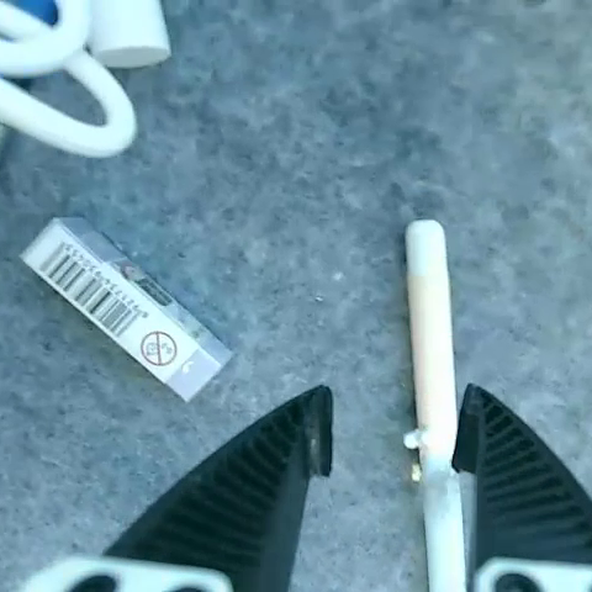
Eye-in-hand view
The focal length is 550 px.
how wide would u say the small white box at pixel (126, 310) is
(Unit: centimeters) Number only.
1.9

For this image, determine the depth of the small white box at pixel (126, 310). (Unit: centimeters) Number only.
14.9

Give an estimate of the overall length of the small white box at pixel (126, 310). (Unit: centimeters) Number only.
5.8

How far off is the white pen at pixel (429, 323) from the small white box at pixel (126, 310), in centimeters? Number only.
8.5

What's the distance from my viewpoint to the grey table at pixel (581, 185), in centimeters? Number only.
16.6

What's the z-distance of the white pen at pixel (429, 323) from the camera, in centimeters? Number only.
16.6

